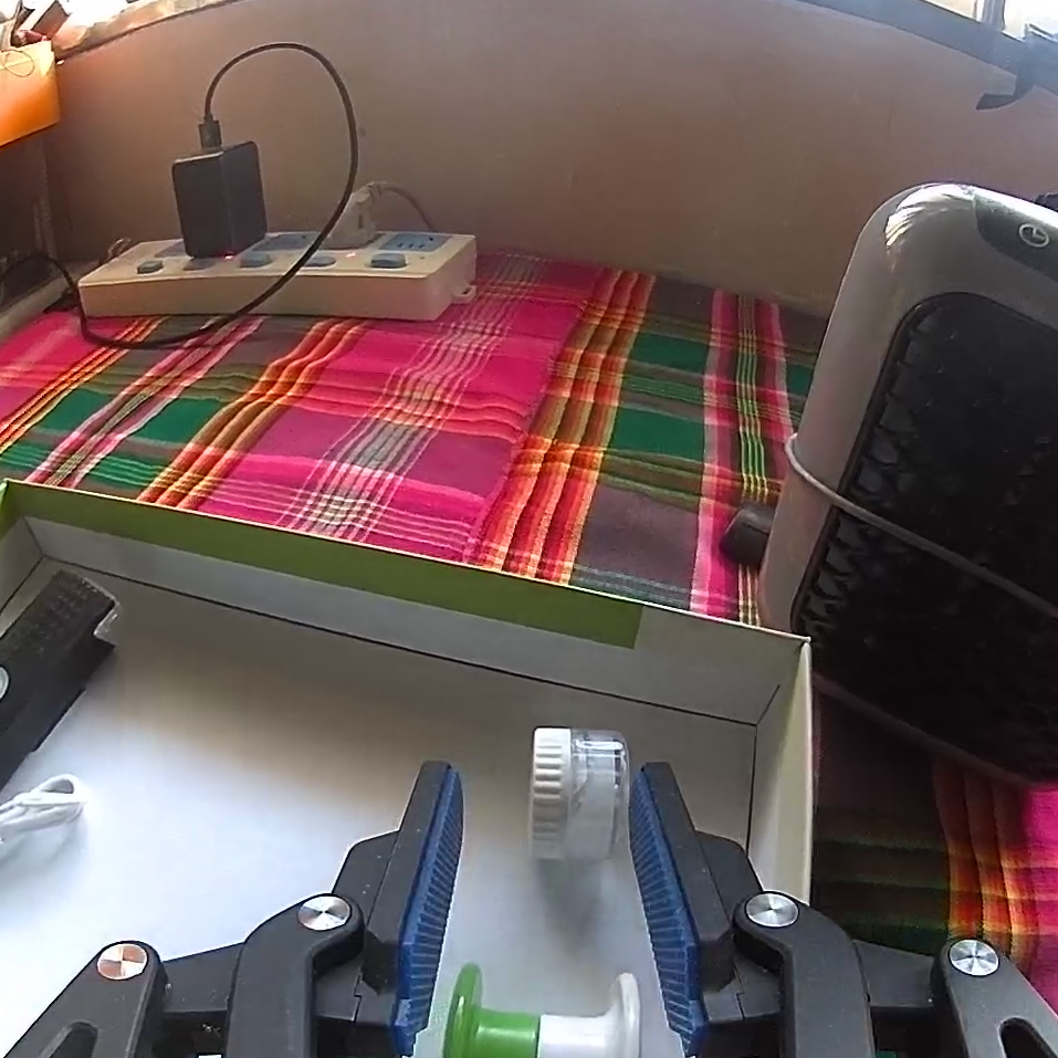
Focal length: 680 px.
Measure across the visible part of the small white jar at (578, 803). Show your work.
Actual size ≈ 2.8 cm
Edge pixels: (575, 867), (583, 729)
Size in pixels = √((583 − 575)² + (867 − 729)²) = 138 px
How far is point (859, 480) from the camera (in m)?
0.13
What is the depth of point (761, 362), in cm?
30.8
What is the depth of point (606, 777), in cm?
12.5
